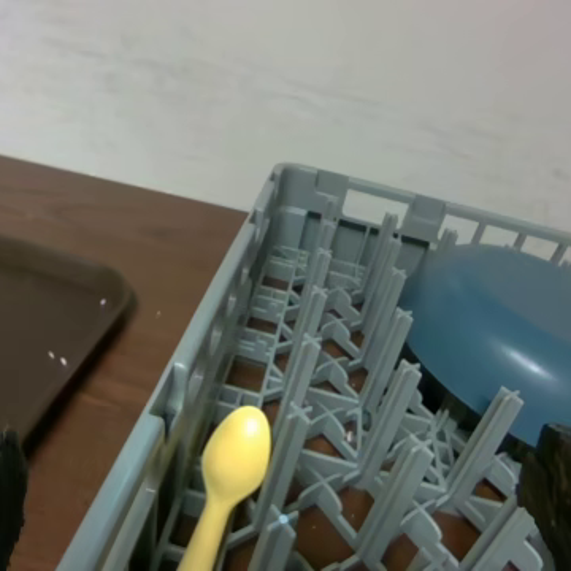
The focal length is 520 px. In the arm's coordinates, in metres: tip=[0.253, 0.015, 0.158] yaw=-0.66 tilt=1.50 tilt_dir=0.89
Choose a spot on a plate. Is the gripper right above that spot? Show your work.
Plate: at (544, 349)
Going straight down, the gripper lands: below the picture
Gap right in the picture: about 0.170 m
Gap up in the picture: about 0.170 m
Picture right, in the arm's axes = (cos(yaw), sin(yaw)) = (cos(-0.66), sin(-0.66)) = (0.790, -0.613)
Picture up, in the arm's axes = (-sin(yaw), cos(yaw)) = (0.613, 0.790)
Move = gap right * picture right + gap up * picture up = 0.170 * (0.790, -0.613) + 0.170 * (0.613, 0.790) = (0.239, 0.030) m
New position = tip + move = (0.253, 0.015) + (0.239, 0.030) = (0.492, 0.045) m
Distance to move = sqrt(0.239^2 + 0.030^2) = 0.241 m
Lined up (within 0.02 m)? 0.241 >= 0.02, so no
